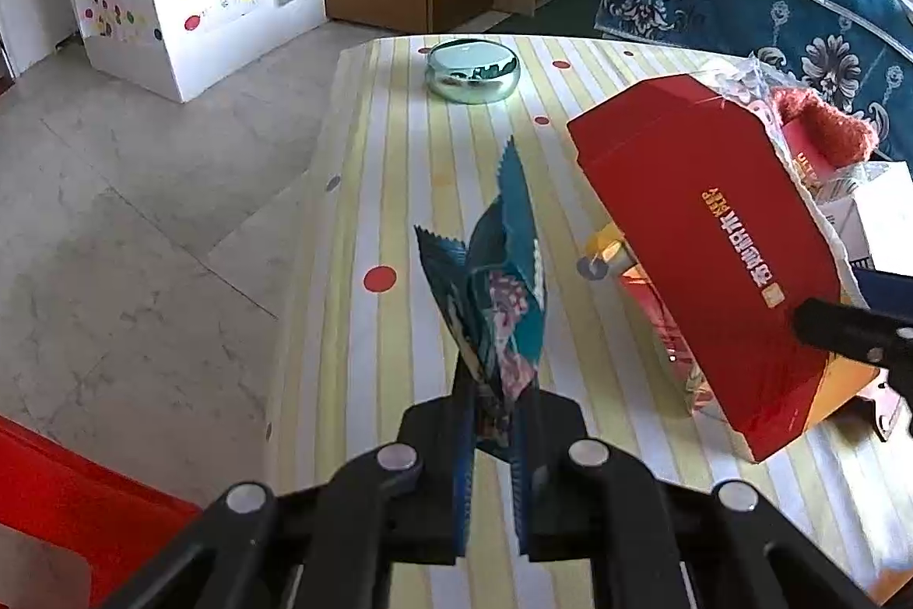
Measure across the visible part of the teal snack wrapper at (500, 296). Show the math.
Real span ≈ 2.5 cm
Opposite edges: (438, 309), (545, 287)
Apparent span = sqrt((545 - 438)^2 + (309 - 287)^2) = 109 px
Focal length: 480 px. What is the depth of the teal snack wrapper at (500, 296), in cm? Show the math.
Distance from the camera = focal length * real span / apparent span = 480 * 2.5 / 109 = 11.0 cm
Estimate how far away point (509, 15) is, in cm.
152.1
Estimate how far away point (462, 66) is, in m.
0.315
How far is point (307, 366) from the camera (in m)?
0.185
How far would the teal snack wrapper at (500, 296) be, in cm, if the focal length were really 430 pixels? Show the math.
Distance from the camera = focal length * real span / apparent span = 430 * 2.5 / 109 = 9.9 cm
